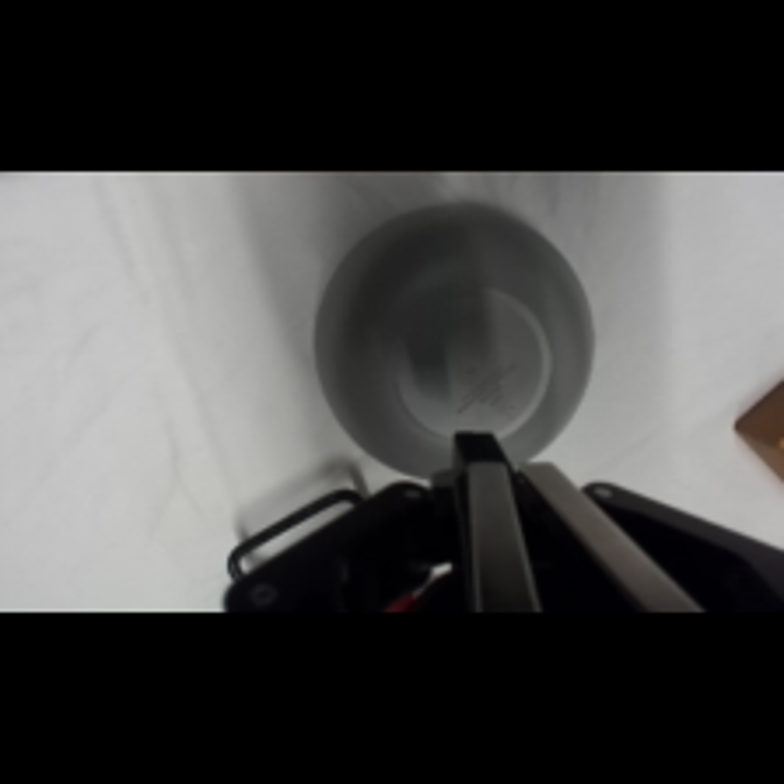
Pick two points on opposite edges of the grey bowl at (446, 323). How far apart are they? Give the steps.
True size ≈ 15.8 cm
Edges: (316, 358), (590, 318)
Apparent size = sqrt((590 - 316)^2 + (358 - 318)^2) = 277 px
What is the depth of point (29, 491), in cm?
29.0
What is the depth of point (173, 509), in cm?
29.8
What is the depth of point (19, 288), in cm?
25.6
